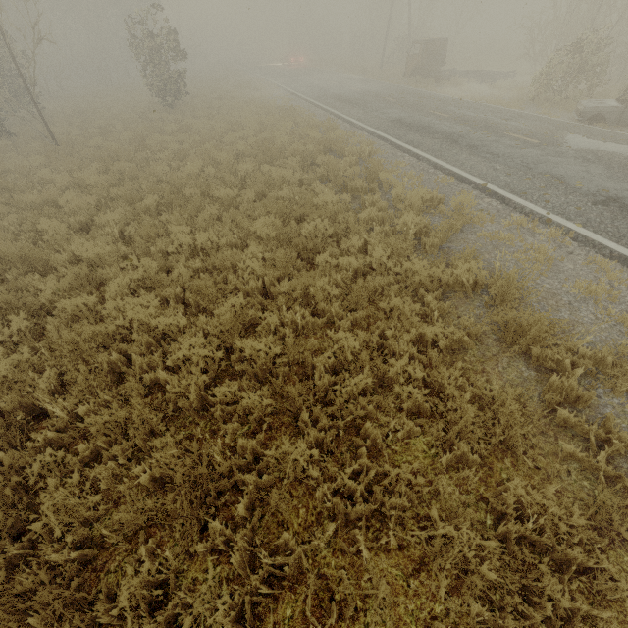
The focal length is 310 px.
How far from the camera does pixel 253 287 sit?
5652mm

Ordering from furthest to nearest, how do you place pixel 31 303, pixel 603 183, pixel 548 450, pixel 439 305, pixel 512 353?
pixel 603 183 → pixel 31 303 → pixel 439 305 → pixel 512 353 → pixel 548 450

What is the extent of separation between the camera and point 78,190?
32.5ft

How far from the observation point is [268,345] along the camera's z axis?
450 cm

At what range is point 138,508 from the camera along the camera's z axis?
3340mm

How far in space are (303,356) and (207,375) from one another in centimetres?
137

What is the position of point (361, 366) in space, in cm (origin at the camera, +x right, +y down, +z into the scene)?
(63, 69, 414)

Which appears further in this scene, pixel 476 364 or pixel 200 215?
pixel 200 215

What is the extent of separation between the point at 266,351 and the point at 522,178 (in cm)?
847

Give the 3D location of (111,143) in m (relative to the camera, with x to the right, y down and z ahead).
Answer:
(-8.80, -7.40, 13.64)

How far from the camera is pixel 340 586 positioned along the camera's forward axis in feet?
9.13

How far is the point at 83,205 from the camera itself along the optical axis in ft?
28.7

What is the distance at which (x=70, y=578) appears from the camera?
2742mm

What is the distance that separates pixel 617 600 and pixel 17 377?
22.9ft

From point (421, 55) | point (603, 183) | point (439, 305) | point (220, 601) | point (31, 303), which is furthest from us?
point (421, 55)

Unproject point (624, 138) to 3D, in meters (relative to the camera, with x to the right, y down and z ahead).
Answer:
(10.34, -5.83, 10.45)

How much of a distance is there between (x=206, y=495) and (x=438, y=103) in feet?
65.4

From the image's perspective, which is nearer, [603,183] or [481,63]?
[603,183]

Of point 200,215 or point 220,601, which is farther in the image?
point 200,215

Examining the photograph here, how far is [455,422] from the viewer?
140 inches

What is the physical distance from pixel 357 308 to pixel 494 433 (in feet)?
8.98

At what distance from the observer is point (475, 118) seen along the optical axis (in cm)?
1351

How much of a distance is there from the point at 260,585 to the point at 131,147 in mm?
16601
